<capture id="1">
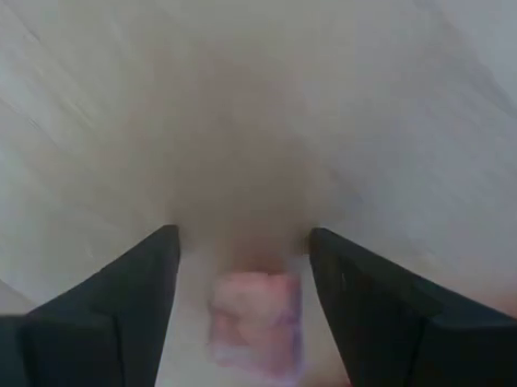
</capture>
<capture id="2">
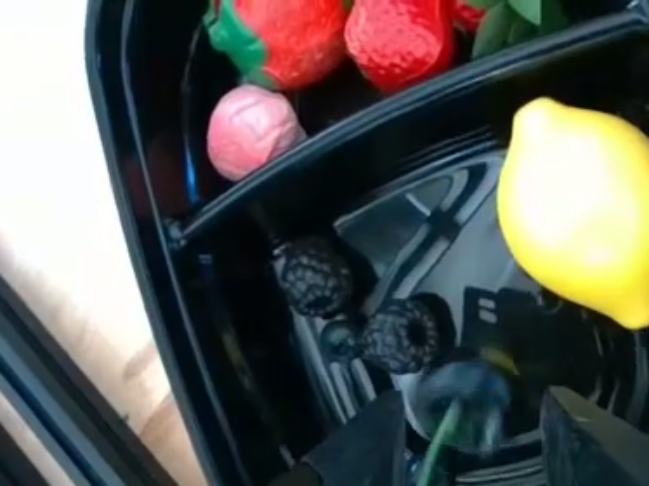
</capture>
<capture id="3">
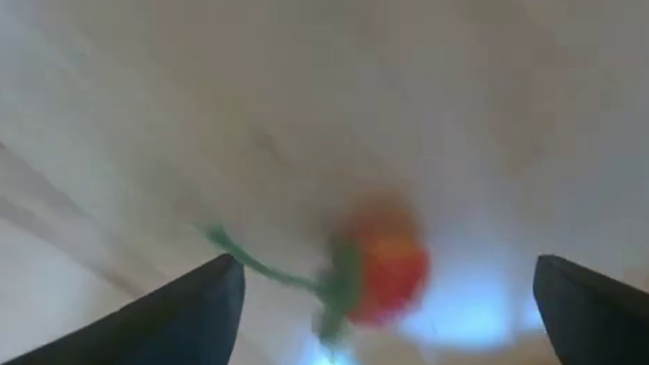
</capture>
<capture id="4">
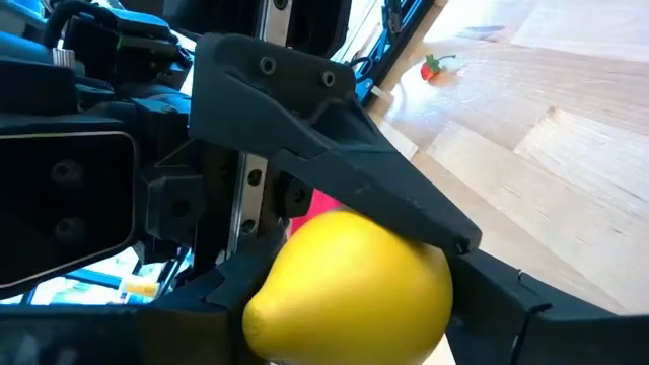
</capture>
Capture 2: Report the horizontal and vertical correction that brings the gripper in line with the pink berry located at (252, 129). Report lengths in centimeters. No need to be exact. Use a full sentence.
Lining up the fingers on the pink berry located at (252, 129) means moving them 6 cm to the left and 5 cm up.

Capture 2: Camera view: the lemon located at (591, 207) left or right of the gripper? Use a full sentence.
To line up with the lemon located at (591, 207), the gripper must shift right.

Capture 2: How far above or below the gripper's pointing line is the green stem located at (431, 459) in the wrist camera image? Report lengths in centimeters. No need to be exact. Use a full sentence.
In tool coordinates, the vertical delta from the gripper's pointing axis to the green stem located at (431, 459) is 5 cm down.

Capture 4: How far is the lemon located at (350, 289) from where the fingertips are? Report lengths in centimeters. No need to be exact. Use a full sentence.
The straight-line distance between the gripper tips and the lemon located at (350, 289) is 4 cm.

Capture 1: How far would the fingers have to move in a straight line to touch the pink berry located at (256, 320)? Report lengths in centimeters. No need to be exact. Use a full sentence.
The separation between the fingertips and the pink berry located at (256, 320) measures 2 cm.

